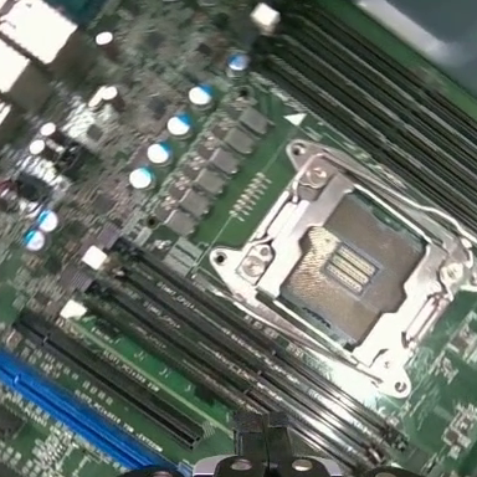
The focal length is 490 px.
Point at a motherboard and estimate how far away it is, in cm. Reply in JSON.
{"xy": [240, 205], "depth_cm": 20.7}
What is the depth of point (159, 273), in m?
0.201
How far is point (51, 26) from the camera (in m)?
0.175
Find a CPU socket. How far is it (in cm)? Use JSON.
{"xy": [350, 267], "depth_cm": 20.8}
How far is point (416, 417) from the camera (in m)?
0.212
